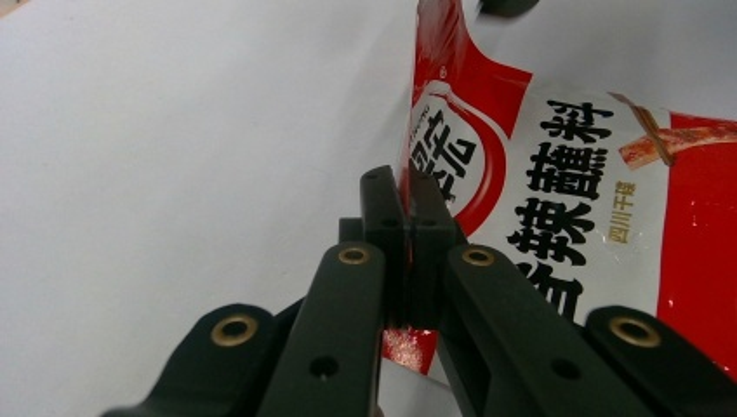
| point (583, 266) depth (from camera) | 0.127 m |
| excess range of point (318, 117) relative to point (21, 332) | 0.052 m |
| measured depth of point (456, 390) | 0.078 m |
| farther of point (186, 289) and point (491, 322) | point (186, 289) |
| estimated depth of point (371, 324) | 0.060 m |
